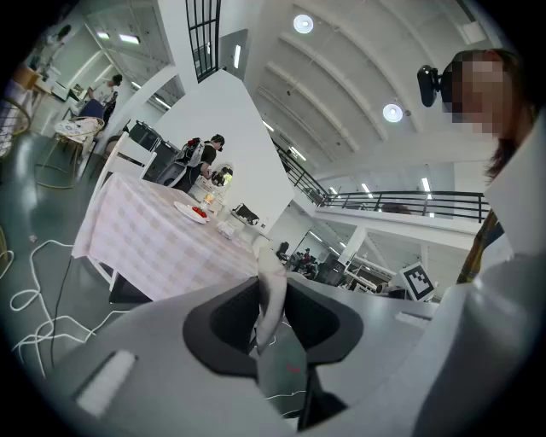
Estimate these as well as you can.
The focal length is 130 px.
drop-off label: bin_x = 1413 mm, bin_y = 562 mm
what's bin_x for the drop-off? bin_x is 1413 mm.
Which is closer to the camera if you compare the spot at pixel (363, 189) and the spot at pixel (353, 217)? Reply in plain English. The spot at pixel (353, 217).
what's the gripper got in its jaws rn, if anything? A pale, elongated, slightly curved object is between the black jaws.
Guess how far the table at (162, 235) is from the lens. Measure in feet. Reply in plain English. Close to 1.1 feet.
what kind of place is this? large indoor workspace with high white ceilings
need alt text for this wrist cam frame Fisheye view from a gripper in a large indoor workspace, with a checked tablecloth on a table and people nearby.
